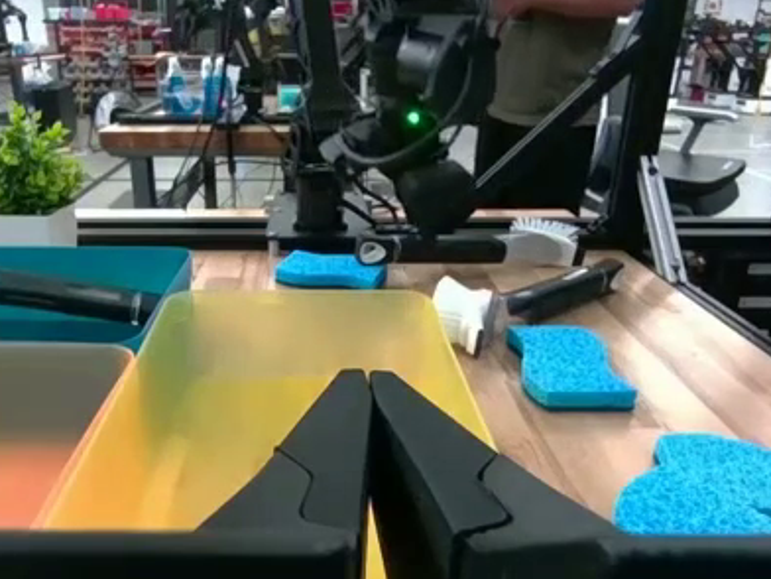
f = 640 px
| lateral gap to the blue sponge seen at (x=730, y=487) | 220 mm to the right |
| the blue sponge seen at (x=730, y=487) up/down offset (gripper frame) | 166 mm down |
| end effector to the brush handle seen at (x=18, y=290) axial | 350 mm |
